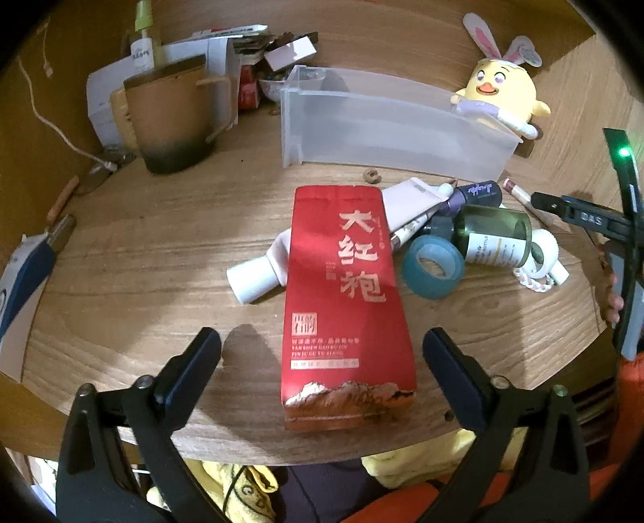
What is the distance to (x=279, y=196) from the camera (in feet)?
0.64

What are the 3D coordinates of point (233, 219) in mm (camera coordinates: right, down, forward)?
(-67, -31, 177)

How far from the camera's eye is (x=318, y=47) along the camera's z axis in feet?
1.03

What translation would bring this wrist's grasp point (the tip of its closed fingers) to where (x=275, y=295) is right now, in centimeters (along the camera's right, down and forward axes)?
(-2.7, -1.4, 1.0)

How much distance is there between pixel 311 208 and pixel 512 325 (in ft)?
0.53

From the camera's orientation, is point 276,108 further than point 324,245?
Yes

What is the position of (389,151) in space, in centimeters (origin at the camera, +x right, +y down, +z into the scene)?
(6.5, -10.6, 21.8)

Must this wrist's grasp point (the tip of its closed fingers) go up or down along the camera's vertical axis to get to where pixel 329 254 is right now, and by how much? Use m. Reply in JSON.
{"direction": "up", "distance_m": 0.038}

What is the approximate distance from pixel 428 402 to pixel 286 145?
0.730ft

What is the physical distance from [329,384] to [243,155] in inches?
9.36

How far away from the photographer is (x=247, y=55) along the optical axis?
0.24 meters

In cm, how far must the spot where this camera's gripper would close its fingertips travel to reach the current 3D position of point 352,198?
7.6

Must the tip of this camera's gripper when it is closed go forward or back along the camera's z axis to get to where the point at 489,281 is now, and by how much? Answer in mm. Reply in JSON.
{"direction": "forward", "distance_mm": 25}

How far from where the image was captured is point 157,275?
142mm

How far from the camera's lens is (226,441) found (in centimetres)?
8.8

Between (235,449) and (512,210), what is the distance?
8.67 inches

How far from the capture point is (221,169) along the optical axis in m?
0.22

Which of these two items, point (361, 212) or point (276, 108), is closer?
point (361, 212)

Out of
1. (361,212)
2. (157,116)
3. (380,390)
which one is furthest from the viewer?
(157,116)

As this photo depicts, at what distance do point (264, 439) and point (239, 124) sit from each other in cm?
35.3

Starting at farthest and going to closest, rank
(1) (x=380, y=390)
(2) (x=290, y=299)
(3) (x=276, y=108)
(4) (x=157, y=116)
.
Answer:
(3) (x=276, y=108)
(4) (x=157, y=116)
(2) (x=290, y=299)
(1) (x=380, y=390)

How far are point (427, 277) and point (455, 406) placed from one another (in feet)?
0.26

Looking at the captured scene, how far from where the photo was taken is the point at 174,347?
115 mm

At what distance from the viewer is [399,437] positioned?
0.09 metres

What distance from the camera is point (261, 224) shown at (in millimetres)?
175

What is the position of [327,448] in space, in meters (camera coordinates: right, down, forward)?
(0.002, 0.088, 0.091)

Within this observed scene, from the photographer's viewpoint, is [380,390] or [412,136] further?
[412,136]
